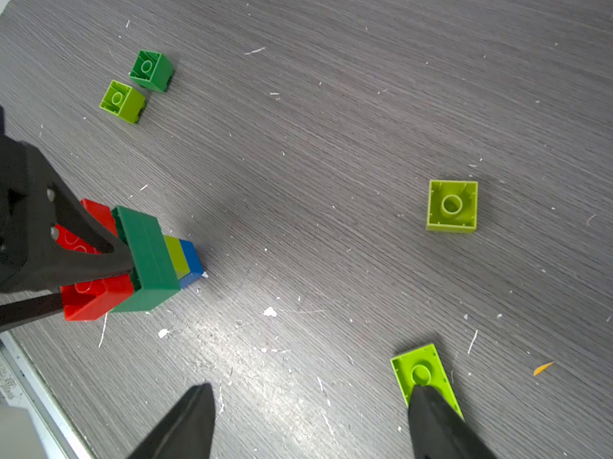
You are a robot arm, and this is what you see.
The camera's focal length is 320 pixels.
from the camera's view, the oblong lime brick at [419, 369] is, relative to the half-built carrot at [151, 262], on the right.
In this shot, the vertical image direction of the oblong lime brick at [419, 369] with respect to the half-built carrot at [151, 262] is down.
